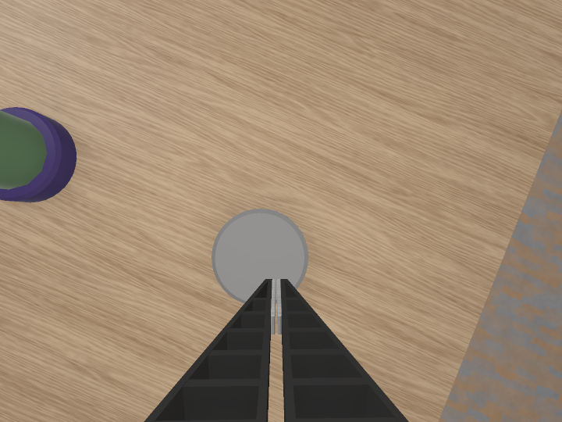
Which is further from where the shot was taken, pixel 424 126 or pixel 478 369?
pixel 478 369

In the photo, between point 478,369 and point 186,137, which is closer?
point 186,137

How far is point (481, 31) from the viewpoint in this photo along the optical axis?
0.25m

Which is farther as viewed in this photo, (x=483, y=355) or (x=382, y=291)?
(x=483, y=355)

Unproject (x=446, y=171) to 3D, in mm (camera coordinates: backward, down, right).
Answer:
(-245, -41, 170)

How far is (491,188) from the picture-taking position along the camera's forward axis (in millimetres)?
245

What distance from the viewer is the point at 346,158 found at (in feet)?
0.80

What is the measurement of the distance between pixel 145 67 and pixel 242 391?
29.8 centimetres

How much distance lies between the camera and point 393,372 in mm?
236

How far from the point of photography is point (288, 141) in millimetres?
245

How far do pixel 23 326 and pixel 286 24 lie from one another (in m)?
0.40

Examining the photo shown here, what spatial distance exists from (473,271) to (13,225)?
18.32 inches

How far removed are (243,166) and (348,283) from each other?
0.16 m

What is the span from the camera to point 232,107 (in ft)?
0.81

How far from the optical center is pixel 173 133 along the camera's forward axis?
0.803 ft

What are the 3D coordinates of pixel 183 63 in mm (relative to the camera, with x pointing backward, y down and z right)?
(-248, -153, -101)

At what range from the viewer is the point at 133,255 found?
0.785ft
